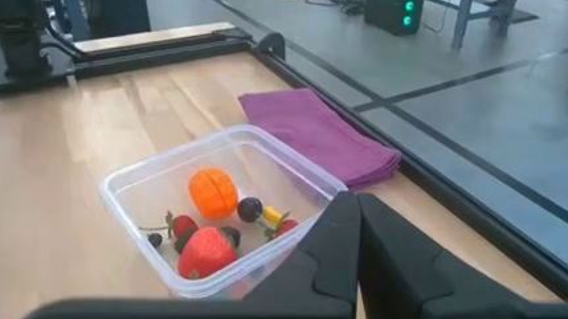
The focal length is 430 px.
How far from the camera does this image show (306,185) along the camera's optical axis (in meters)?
0.412

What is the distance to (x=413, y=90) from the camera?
2.638m

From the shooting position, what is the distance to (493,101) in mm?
2530

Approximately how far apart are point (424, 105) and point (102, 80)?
2090 mm

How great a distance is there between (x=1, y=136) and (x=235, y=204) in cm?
36.0

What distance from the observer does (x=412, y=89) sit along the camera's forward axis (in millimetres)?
2655

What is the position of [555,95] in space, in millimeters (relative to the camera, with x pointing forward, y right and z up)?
(2607, 1741, 406)

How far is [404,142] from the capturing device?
2.152 m

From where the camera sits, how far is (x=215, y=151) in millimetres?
454

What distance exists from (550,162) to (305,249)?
7.693 ft

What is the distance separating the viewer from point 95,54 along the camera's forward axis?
769 mm

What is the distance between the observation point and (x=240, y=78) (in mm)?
731

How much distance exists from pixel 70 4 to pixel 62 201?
1639 mm

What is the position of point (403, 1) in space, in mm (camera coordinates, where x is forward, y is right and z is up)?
(3269, 939, 1238)

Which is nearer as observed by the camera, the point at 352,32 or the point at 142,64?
the point at 142,64

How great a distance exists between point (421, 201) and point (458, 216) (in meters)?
0.042

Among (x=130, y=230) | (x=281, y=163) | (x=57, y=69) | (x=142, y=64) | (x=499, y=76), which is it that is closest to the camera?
(x=130, y=230)

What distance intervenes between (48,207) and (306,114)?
0.326 meters

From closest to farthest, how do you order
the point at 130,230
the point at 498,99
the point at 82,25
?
the point at 130,230 < the point at 82,25 < the point at 498,99

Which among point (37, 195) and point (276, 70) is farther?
point (276, 70)

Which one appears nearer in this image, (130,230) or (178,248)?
(130,230)

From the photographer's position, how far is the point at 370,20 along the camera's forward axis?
3.593 meters

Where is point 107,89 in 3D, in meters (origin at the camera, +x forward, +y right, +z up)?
(0.696, -0.278, 0.112)
